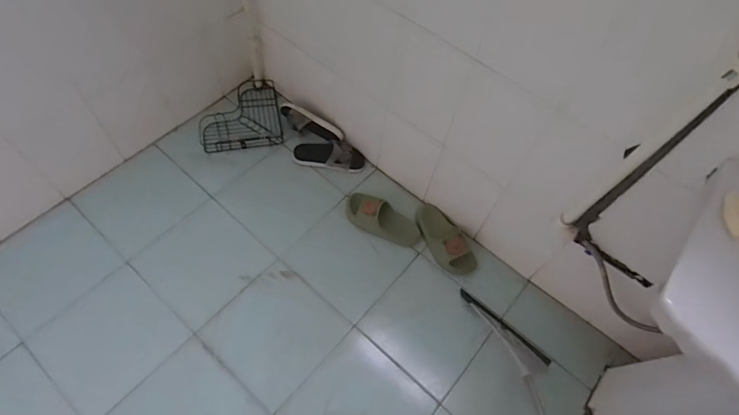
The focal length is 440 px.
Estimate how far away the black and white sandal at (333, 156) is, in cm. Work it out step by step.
Opposite edges: (293, 149), (365, 159)
True span ≈ 23.5 cm
Apparent span = √((365 - 293)² + (159 - 149)²) = 73 px
Distance = focal length · true span / apparent span = 440 · 23.5 / 73 = 141.6 cm
